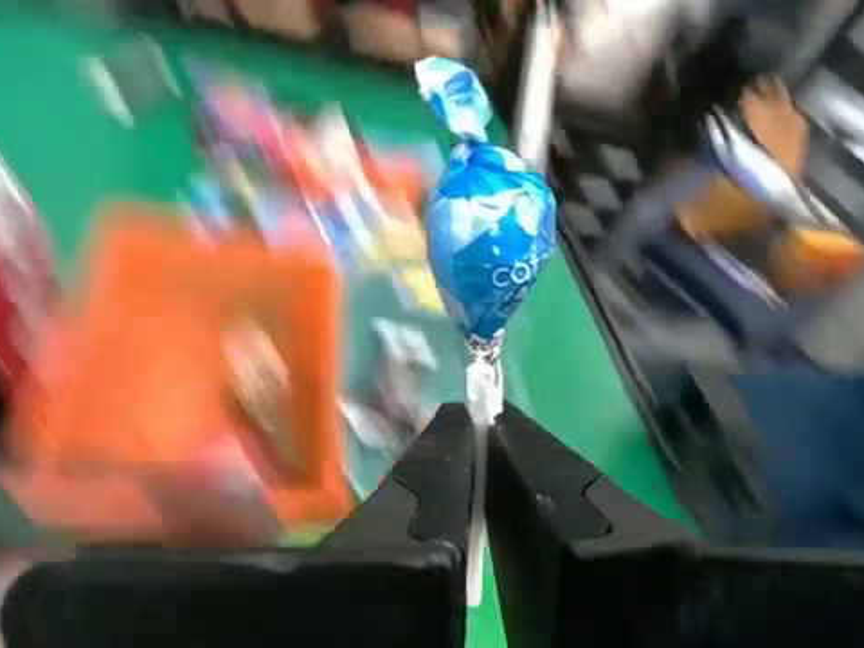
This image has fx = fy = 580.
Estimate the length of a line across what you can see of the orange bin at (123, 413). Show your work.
Actual size: about 11.8 cm
Opposite edges: (35, 367), (337, 367)
Size in the image = 337 - 35 = 302 px
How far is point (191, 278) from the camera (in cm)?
30.7
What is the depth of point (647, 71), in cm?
69.2
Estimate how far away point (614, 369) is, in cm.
40.4
